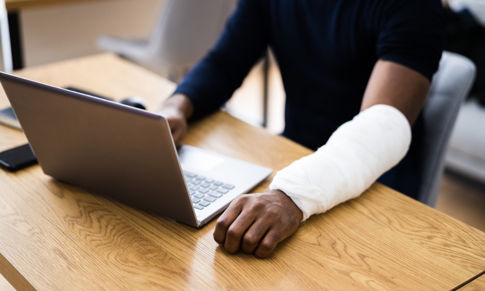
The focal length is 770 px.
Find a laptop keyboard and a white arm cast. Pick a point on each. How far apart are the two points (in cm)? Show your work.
Laptop keyboard: at (205, 189), depth ≈ 149.1 cm
White arm cast: at (347, 160), depth ≈ 146.7 cm
Offset across the image ≈ 27.9 cm
Depth offset = 149.1 - 146.7 = 2.4 cm
Straight-line distance = √(offset across the image² + depth offset²) = √(27.9² + 2.4²) = 28.0 cm
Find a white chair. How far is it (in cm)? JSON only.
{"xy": [441, 120], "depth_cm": 188.6}
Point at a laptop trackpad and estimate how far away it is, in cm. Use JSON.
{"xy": [198, 159], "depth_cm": 161.3}
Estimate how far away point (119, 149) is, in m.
1.350
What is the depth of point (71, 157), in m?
1.453
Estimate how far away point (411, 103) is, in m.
1.605
